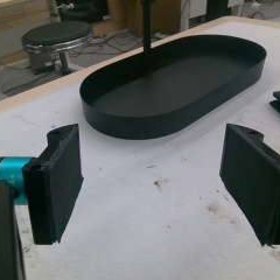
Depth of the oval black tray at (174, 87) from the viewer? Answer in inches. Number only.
14.5
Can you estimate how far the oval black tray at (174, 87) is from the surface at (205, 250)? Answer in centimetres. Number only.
24.3
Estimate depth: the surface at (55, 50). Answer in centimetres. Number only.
101.7
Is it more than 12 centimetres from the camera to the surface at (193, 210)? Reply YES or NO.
YES
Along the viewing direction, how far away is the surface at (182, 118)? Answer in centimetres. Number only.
27.8
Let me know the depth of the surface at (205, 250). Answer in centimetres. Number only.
17.8
